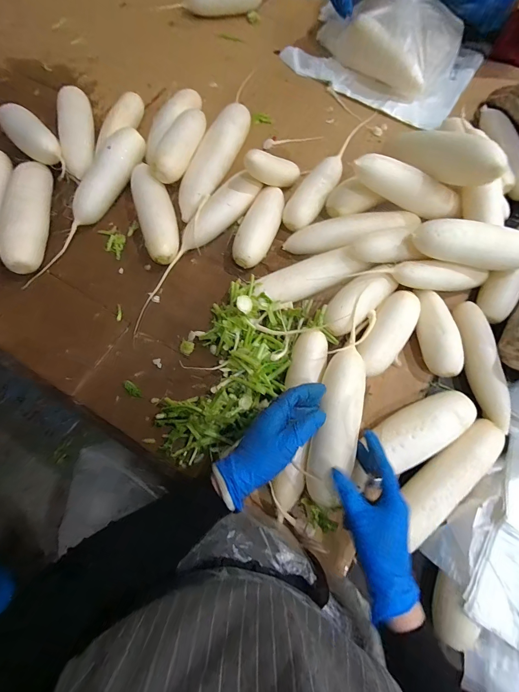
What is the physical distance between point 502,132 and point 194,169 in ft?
2.13

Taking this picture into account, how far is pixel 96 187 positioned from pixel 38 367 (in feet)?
1.14

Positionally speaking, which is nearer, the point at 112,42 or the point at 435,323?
the point at 435,323

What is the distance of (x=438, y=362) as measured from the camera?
1.690 ft

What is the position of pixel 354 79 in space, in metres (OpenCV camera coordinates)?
(0.223, -0.629, 0.717)

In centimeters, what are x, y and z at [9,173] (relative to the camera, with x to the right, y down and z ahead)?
(-48.9, -33.9, 60.1)

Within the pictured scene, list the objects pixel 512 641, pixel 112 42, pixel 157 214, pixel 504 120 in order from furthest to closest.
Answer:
1. pixel 112 42
2. pixel 504 120
3. pixel 157 214
4. pixel 512 641

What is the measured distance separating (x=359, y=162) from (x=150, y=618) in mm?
621

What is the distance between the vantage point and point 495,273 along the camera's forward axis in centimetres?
56.3

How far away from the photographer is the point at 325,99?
719 millimetres

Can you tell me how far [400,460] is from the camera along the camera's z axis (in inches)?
18.15

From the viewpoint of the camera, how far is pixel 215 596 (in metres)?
0.28

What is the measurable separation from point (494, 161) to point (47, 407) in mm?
1785

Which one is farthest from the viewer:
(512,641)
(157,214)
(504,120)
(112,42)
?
(112,42)

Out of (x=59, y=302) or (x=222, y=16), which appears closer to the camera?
(x=59, y=302)

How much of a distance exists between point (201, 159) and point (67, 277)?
0.34 meters

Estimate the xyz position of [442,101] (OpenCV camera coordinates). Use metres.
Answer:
(0.429, -0.577, 0.720)

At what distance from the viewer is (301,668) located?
0.21m

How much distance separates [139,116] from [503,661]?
3.556 ft

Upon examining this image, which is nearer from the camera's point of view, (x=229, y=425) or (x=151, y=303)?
(x=229, y=425)

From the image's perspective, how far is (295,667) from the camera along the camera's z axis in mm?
212

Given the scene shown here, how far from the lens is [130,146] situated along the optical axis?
0.58 meters

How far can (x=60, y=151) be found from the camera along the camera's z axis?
0.61m
